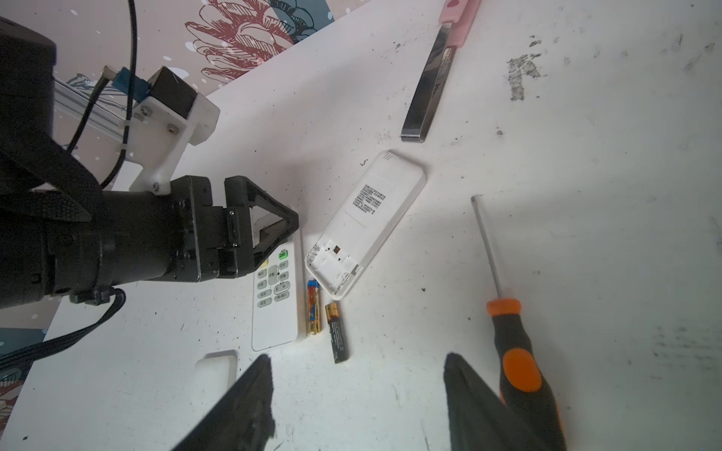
**If a fog effect that thickens with distance were added to this image, which of the screwdriver at <525, 390> or the pink-handled metal scraper at <432, 83> would stay more clearly visible?**
the screwdriver

**Would the thin shaft at <475, 204> be cut away before the middle if you cropped the photo bit by bit from its left side?**
no

**Which half of the frame is the worse place to drop a tool that must not touch the screwdriver at <525, 390>, left or right?**
right

